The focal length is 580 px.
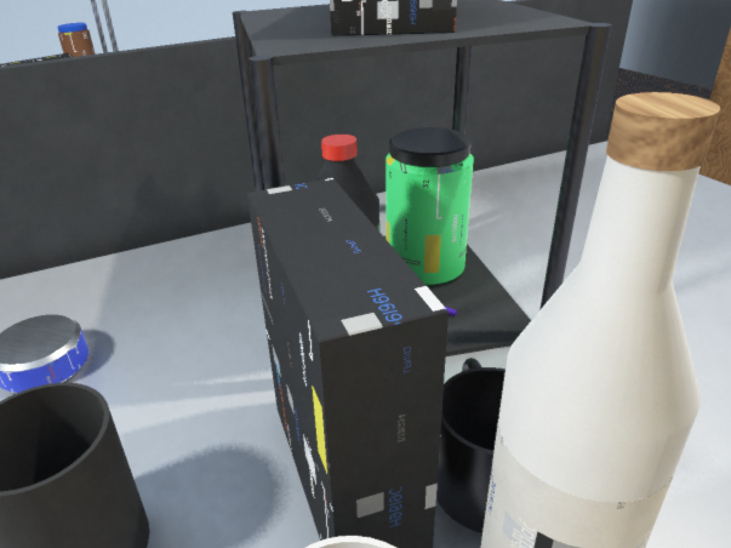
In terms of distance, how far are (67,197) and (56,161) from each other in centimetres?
4.6

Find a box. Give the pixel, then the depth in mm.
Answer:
[352, 365], 263 mm

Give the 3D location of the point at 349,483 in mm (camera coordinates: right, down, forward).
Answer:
(-9, 110, 304)

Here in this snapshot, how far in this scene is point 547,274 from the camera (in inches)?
20.86

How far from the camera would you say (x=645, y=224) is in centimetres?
20.3

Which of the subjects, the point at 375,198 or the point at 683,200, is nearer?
the point at 683,200

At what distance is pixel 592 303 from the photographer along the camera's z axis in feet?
0.732

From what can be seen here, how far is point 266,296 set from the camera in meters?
0.403

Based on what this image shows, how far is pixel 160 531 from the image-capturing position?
0.396m

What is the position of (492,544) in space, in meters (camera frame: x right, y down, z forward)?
(0.066, 0.141, 0.306)

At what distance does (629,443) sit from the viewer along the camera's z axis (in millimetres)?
225

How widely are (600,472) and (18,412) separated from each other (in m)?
0.340

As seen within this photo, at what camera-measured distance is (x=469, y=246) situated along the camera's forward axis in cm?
73.2

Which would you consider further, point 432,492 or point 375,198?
point 375,198

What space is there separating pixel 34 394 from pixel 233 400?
17.8 centimetres

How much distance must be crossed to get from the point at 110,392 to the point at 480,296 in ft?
1.255

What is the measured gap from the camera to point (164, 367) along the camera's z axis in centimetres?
54.4

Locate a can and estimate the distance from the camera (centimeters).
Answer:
(36, 353), 51.0 centimeters

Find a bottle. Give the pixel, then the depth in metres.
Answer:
(605, 363), 0.222 metres

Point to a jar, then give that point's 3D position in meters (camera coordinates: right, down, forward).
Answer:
[429, 200], at (0.064, -0.073, 0.586)

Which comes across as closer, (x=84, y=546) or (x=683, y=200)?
(x=683, y=200)
